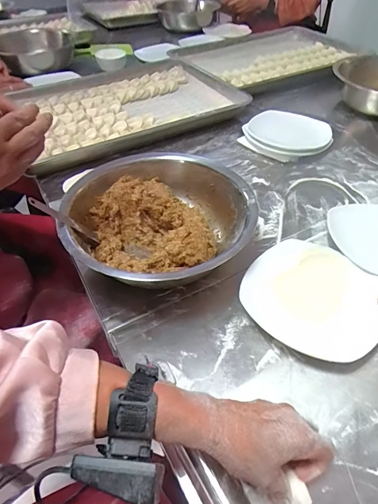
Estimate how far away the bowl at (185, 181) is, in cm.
53.9
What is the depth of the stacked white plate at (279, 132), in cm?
78.4
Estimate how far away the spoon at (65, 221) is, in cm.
49.0
